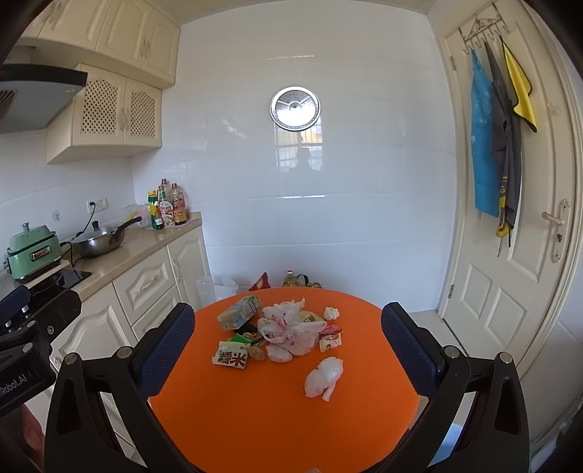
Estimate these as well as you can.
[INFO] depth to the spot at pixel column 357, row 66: 1.06 m.
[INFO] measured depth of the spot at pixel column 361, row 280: 1.45 m.
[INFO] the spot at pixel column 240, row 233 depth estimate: 1.44 m.
